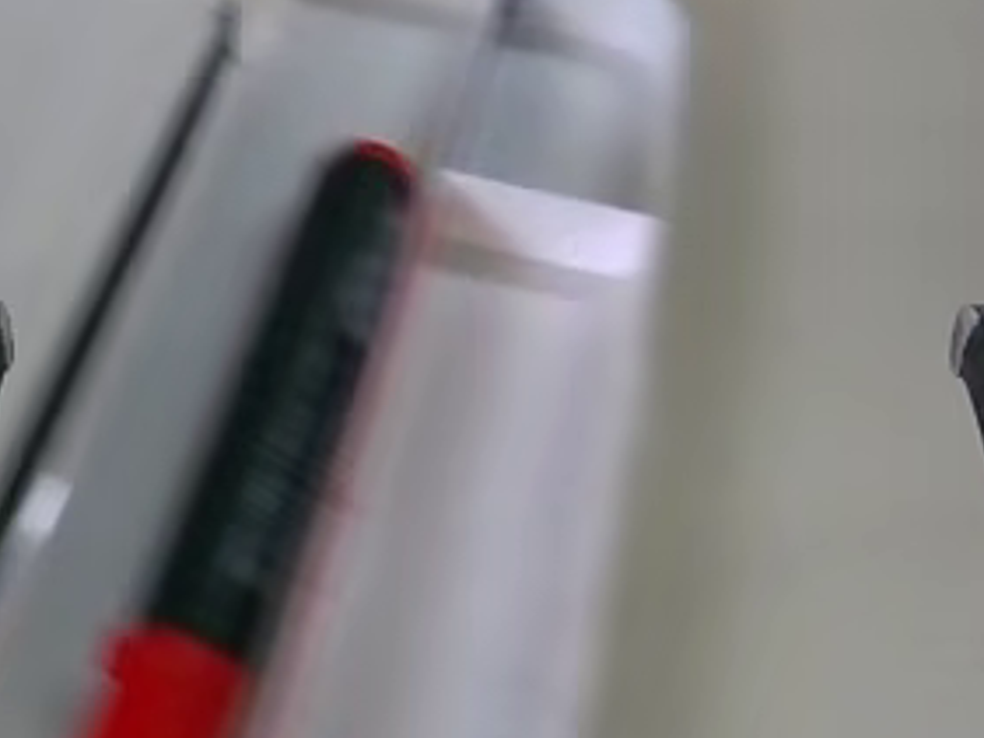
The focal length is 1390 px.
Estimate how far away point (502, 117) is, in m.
0.261
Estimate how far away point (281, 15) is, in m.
0.274
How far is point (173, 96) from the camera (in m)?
0.243
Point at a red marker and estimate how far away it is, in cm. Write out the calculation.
Position in the image: (246, 526)
Opposite edges: (183, 512), (299, 554)
Size in the image = sqrt((299 - 183)^2 + (554 - 512)^2) = 123 px
Actual size: about 1.7 cm
Depth = focal length * actual size / size in the image = 1390 * 1.7 / 123 = 19.2 cm
